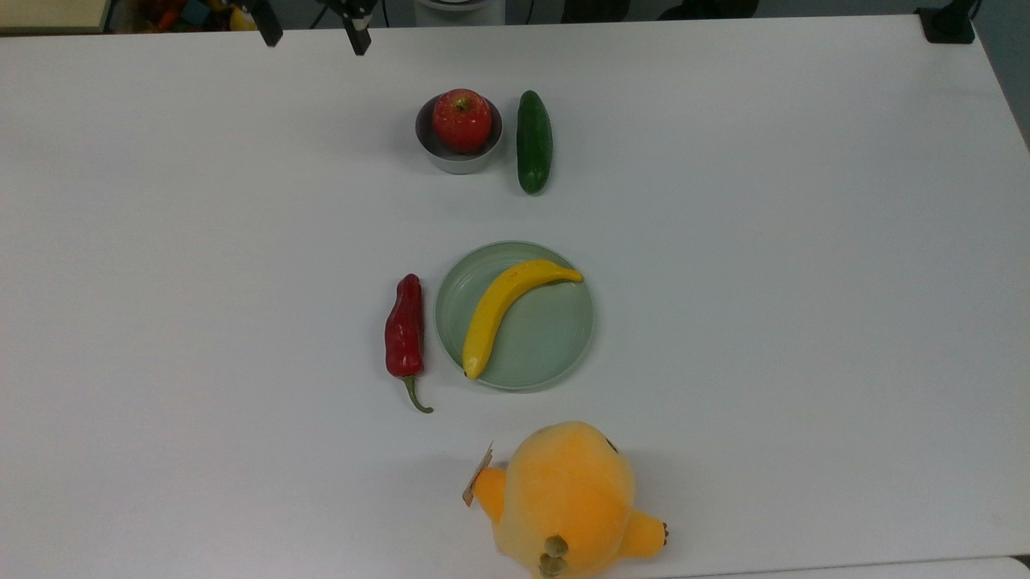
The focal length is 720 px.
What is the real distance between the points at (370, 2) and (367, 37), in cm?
4.3
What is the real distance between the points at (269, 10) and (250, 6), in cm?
2.7
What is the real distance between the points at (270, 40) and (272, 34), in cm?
0.7
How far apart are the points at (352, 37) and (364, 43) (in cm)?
1.2
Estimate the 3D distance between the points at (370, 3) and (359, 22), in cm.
2.6
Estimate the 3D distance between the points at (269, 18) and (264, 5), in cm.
1.2
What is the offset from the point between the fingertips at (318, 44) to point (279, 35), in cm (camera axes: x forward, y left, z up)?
1.3, 3.9, 1.3
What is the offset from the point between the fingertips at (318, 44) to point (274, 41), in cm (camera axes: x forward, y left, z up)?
0.8, 4.2, 0.6
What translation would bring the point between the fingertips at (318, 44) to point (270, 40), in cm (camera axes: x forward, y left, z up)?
0.1, 4.4, 0.4
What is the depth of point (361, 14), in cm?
59.2
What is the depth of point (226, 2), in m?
0.630
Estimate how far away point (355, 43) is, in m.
0.626
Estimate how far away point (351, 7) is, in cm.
59.8
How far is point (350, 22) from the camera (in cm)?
61.1
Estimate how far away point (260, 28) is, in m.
0.645
